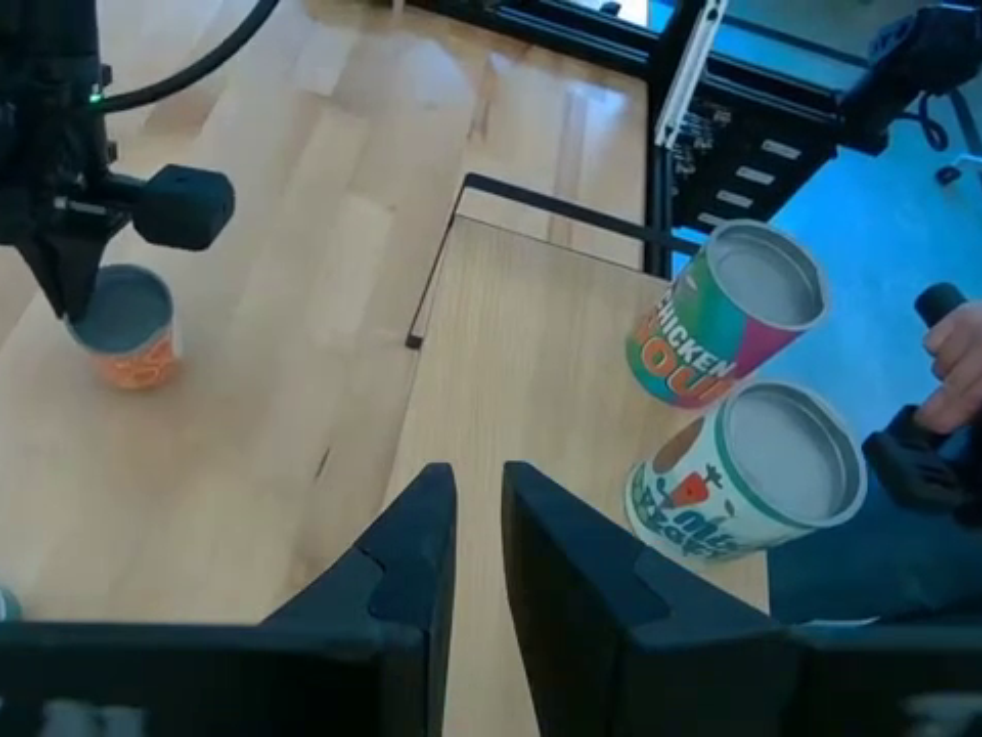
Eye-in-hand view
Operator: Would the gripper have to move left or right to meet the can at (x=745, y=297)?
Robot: right
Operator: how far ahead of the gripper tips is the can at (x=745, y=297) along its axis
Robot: 0.21m
